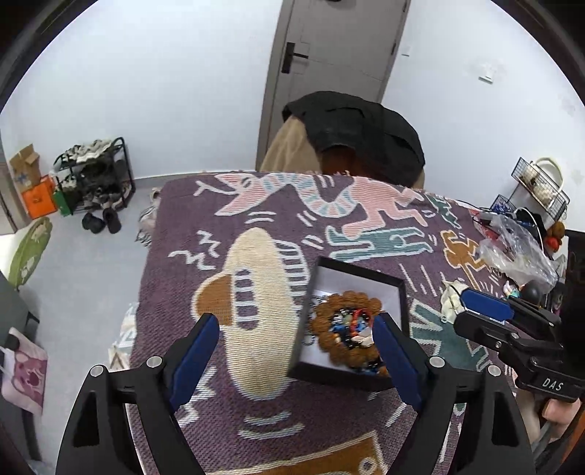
Which has more distance from the camera: the spot at (x=172, y=303) or the spot at (x=321, y=371)? Use a full sentence.
Between the spot at (x=321, y=371) and the spot at (x=172, y=303), the object deeper in the scene is the spot at (x=172, y=303).
Need the closer of the spot at (x=327, y=388) and the spot at (x=360, y=135) to the camera. Use a full sentence.
Between the spot at (x=360, y=135) and the spot at (x=327, y=388), the nearer to the camera turns out to be the spot at (x=327, y=388).
Which is further off, the spot at (x=301, y=331) or the spot at (x=267, y=243)? Use a full sentence.
Comparing the spot at (x=301, y=331) with the spot at (x=267, y=243), the object at greater depth is the spot at (x=267, y=243).
distance from the spot at (x=172, y=303) to the spot at (x=301, y=331)? No need to be exact. Use a full sentence.
In the real scene, the spot at (x=172, y=303) and the spot at (x=301, y=331) are separated by 0.14 meters, point to point.
Quick sanity check: the spot at (x=272, y=152) more than 0.32 meters out from the camera?
yes
What distance separates the spot at (x=267, y=243) from the spot at (x=327, y=388)? No need to be exact. Use a full sentence.
Between the spot at (x=267, y=243) and the spot at (x=327, y=388), the distance is 0.20 meters.
